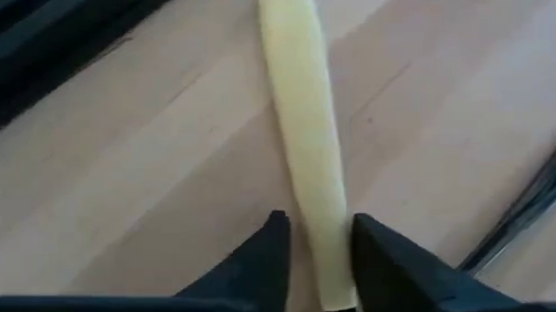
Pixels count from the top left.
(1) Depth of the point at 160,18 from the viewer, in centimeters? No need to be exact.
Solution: 14 cm
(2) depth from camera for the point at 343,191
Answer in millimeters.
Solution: 112 mm
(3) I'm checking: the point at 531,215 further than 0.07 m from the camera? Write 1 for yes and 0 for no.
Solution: 1
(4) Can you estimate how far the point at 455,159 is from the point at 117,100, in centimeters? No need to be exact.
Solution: 12 cm
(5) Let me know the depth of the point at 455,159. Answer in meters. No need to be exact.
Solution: 0.12 m
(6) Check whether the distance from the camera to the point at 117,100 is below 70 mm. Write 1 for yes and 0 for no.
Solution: 0
